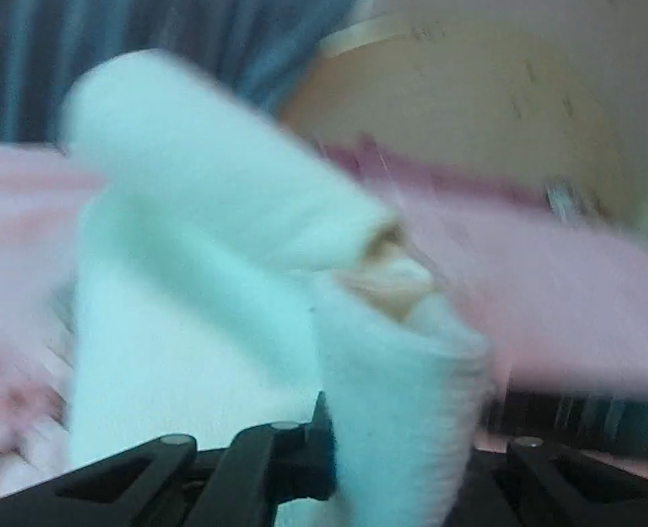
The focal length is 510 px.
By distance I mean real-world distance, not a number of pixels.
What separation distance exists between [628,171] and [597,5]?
0.895 meters

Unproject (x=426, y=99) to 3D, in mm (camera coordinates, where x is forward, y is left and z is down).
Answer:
(1672, -354, -576)

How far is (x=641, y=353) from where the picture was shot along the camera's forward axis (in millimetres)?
431

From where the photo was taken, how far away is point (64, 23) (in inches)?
46.92

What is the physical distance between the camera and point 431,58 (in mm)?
1596

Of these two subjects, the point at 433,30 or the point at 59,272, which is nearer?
the point at 59,272

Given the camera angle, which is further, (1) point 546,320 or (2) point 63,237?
(1) point 546,320

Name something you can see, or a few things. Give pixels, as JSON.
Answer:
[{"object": "cream knitted garment", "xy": [205, 246]}]

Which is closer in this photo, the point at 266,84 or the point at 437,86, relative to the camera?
the point at 266,84

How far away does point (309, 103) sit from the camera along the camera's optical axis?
1565 millimetres

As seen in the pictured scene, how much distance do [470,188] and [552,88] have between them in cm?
57.5

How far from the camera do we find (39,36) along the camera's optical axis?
117.6 centimetres

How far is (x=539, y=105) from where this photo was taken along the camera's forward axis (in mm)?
1809

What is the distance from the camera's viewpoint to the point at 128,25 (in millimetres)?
1235

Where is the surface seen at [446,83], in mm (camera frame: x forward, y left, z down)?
(1659, -424, -639)

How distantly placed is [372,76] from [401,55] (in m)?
0.123

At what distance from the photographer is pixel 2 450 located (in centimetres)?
17.9

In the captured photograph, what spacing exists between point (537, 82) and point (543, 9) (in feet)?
0.983
